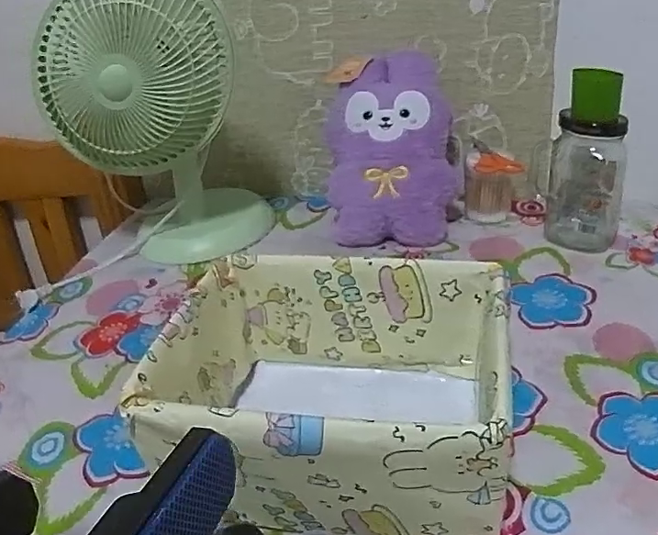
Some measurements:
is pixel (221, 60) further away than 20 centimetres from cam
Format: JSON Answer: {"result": true}
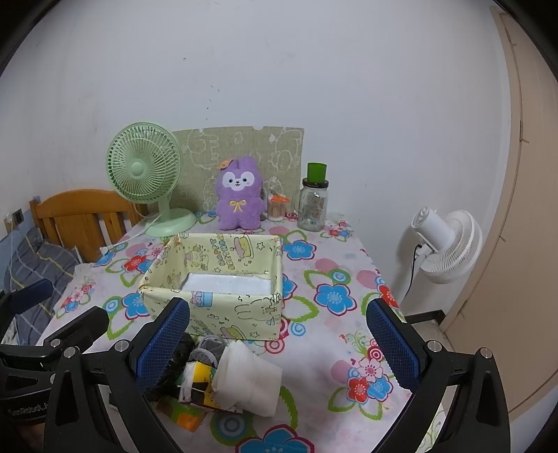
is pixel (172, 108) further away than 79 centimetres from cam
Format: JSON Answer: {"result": false}
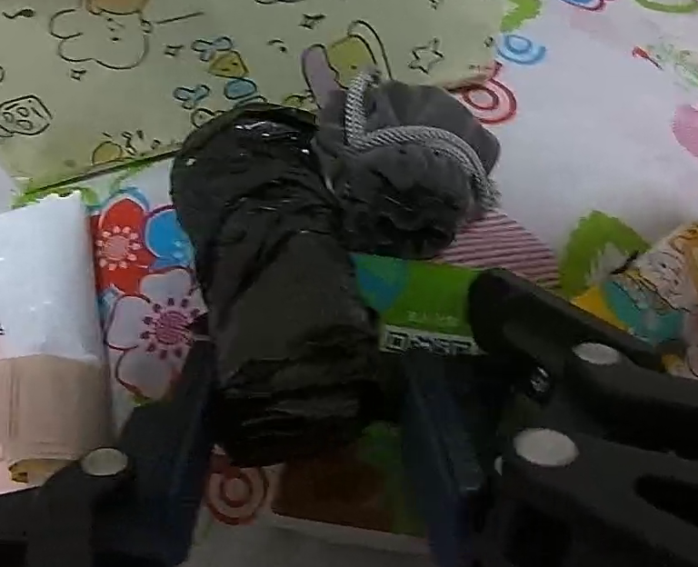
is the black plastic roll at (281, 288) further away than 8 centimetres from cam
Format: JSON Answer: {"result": true}
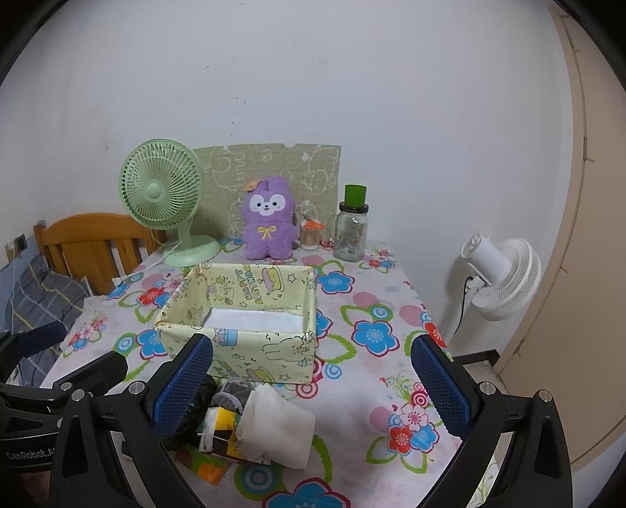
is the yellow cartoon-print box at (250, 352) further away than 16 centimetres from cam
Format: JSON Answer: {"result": true}
